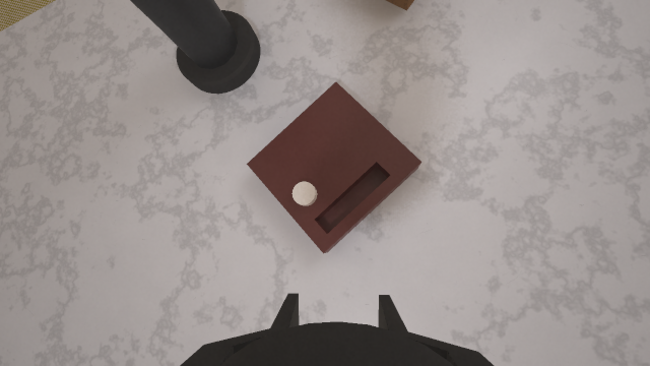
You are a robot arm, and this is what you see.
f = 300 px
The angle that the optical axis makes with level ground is 76 degrees.
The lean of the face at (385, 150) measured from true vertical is 90 degrees.
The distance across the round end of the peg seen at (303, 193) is 20mm.
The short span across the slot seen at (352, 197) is 17mm.
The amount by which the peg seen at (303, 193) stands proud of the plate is 8mm.
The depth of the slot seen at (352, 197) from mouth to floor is 18mm.
